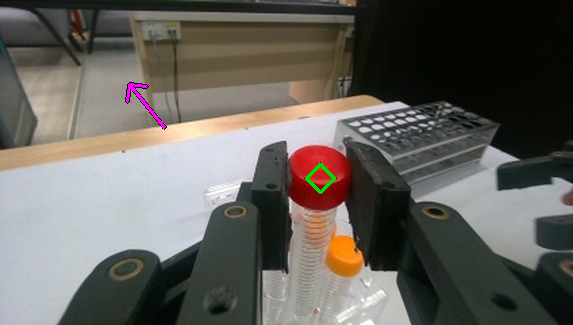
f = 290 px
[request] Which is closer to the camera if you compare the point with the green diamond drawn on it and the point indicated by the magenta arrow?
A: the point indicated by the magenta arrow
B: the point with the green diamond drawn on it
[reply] B
